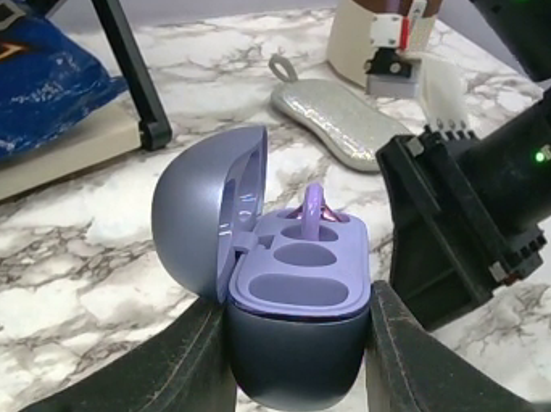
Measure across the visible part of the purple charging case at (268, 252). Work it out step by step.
True size ≈ 5.6 cm
Edge pixels: (198, 141), (352, 385)
Size in pixels = √((352 - 198)² + (385 - 141)²) = 289 px
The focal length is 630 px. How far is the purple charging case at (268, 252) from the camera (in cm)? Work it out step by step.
Depth = focal length · true size / size in pixels = 630 · 5.6 / 289 = 12.2 cm
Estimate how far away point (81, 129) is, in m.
0.482
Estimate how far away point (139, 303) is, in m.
0.416
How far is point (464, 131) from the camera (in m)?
0.377
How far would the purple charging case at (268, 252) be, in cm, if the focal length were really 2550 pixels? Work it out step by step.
Depth = focal length · true size / size in pixels = 2550 · 5.6 / 289 = 49.4 cm
